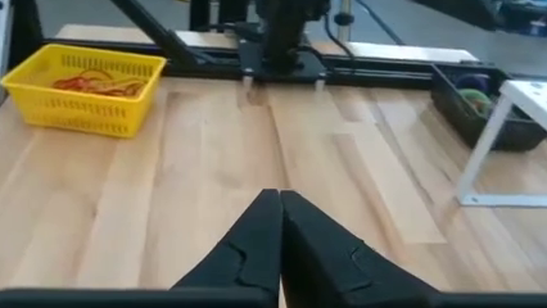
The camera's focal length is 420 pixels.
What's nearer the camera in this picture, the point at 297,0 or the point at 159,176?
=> the point at 159,176
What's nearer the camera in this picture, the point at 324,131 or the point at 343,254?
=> the point at 343,254
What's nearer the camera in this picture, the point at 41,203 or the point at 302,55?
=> the point at 41,203
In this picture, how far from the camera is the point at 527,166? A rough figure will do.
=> 52 centimetres
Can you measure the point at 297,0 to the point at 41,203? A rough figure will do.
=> 38 centimetres
